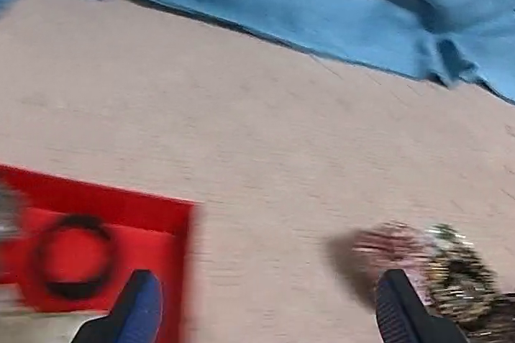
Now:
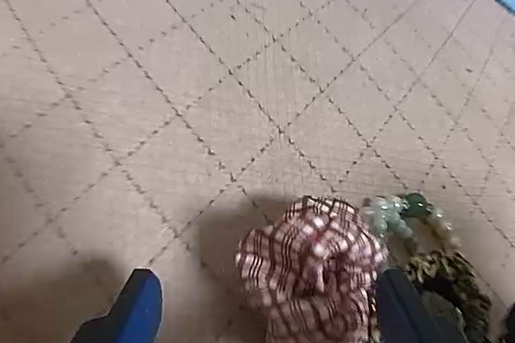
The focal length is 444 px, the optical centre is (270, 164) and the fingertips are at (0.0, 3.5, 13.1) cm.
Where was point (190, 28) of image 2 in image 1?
[302, 138]
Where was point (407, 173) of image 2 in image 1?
[441, 216]
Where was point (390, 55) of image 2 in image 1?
[423, 148]
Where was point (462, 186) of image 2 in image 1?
[478, 222]
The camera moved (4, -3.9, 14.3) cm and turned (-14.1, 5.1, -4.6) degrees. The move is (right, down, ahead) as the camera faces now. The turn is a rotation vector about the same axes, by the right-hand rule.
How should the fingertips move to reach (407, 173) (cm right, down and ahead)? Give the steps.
Match in image 1: (441, 216)
Lens distortion: too large to triangulate
Depth by eye ≈ 21.4 cm
Right of the camera ≈ 6.8 cm
Down from the camera ≈ 0.4 cm
From the fingertips = (right, down, depth) − fingertips = (6.8, 0.4, 21.4) − (0.0, 3.5, 13.1) = (6.8, -3.1, 8.3) cm
Would closing now pinch that exact spot? no
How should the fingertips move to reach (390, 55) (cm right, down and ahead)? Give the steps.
Match in image 1: (423, 148)
Lens distortion: small
Corrected for the turn = (423, 148) rotated by (14.1, -5.1, 4.6) degrees = (390, 48)
Parallax in y = 48 − 55 = -7 px, too small to triangulate
Depth by eye ≈ 24.9 cm
Right of the camera ≈ 7.1 cm
Down from the camera ≈ -6.5 cm
From the fingertips = (right, down, depth) − fingertips = (7.1, -6.5, 24.9) − (0.0, 3.5, 13.1) = (7.1, -10.0, 11.8) cm
Would closing now pinch that exact spot? no
